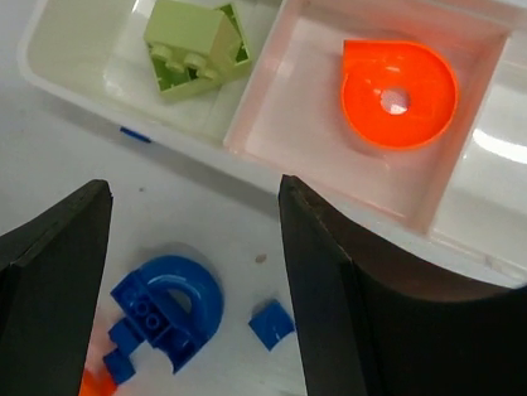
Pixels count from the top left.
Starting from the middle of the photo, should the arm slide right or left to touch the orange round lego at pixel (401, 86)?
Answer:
right
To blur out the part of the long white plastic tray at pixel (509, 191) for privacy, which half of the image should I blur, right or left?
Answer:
right
